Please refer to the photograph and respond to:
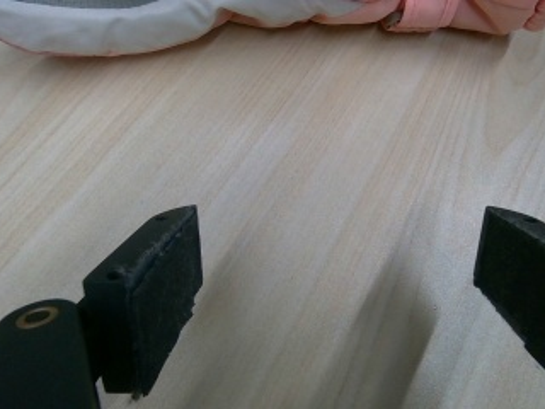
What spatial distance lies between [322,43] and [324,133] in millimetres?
44

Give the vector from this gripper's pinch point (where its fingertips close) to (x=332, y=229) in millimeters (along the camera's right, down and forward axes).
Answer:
(0, 1, 9)

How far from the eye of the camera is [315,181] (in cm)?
12.8

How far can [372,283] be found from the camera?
4.51 inches

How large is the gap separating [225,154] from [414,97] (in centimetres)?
7.7

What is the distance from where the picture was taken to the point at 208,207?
0.407ft

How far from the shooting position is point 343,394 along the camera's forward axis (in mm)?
103

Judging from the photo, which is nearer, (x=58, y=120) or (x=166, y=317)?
(x=166, y=317)

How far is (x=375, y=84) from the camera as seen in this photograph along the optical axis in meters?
0.144

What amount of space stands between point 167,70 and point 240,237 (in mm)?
73

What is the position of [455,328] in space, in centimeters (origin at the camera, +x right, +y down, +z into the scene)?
(5.7, 3.8, 10.9)

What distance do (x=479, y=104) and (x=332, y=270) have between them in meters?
0.092

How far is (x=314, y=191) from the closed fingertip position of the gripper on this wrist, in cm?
1.9

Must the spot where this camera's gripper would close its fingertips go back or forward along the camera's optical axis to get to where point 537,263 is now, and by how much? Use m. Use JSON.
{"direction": "back", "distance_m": 0.043}

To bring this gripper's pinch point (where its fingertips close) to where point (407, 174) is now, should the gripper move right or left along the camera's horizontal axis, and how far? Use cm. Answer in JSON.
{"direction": "right", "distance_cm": 2.9}

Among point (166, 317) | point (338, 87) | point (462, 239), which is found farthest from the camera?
point (338, 87)

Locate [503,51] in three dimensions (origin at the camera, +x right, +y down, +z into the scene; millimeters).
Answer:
(101, -67, 152)

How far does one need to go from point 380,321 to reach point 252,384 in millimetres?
42

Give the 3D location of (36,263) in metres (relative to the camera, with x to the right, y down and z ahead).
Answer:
(-0.070, 0.018, 0.117)

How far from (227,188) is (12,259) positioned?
0.067 meters

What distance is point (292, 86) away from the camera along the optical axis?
0.143 metres

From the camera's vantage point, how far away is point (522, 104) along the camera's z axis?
14.2 cm

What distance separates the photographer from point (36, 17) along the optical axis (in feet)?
0.423

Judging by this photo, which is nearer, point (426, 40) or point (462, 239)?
point (462, 239)

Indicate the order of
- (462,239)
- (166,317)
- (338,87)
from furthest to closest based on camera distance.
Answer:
(338,87) > (462,239) > (166,317)

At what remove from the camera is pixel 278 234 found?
4.75 inches
